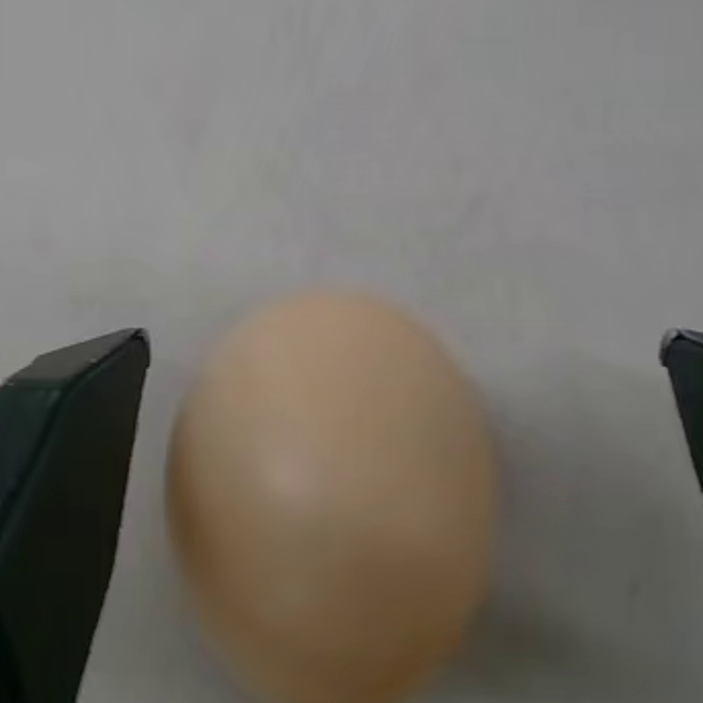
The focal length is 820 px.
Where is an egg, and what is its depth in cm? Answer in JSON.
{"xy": [333, 462], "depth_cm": 8.2}
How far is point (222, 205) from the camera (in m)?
0.138
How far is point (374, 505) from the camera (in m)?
0.082
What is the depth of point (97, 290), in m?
0.129
